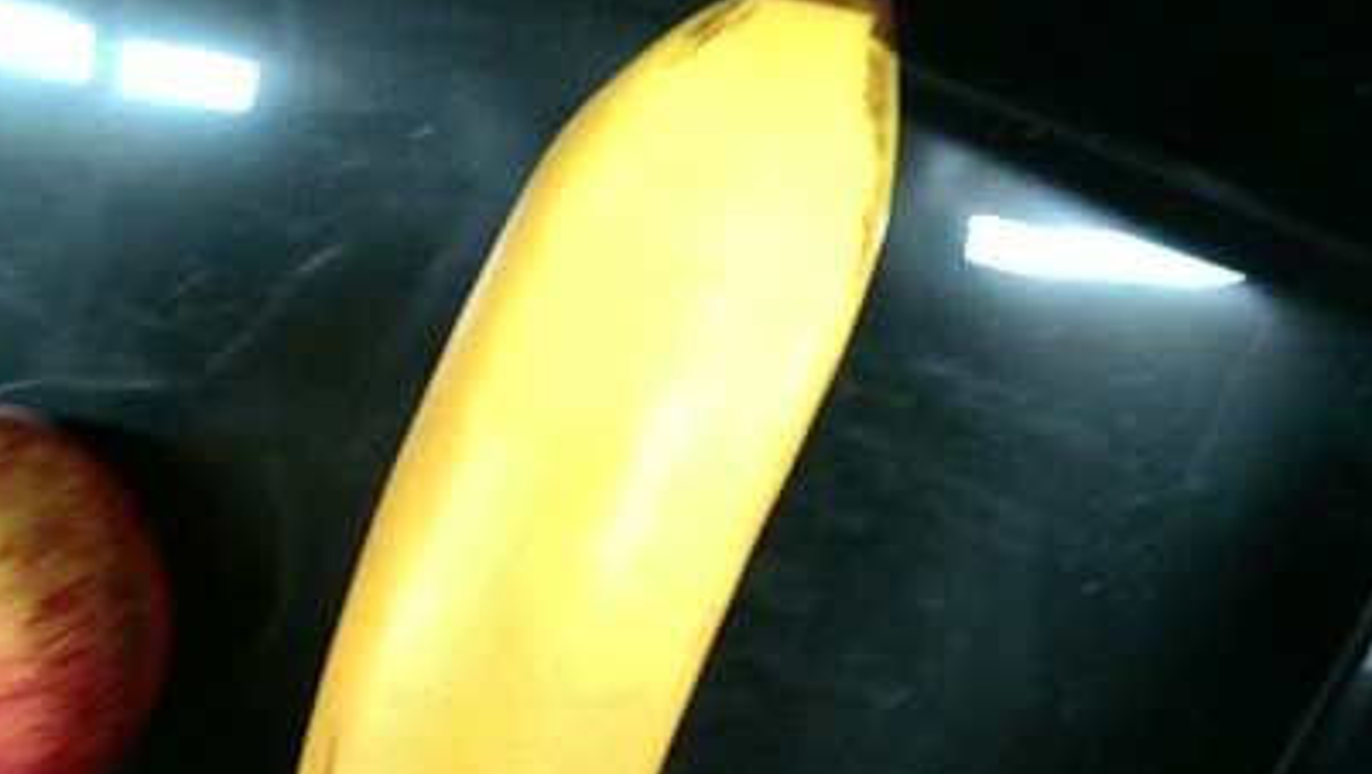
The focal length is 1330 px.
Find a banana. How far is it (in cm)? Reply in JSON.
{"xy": [655, 327], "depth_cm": 11.2}
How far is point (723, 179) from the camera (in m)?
0.11
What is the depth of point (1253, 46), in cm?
15.4
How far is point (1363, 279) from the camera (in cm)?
20.4
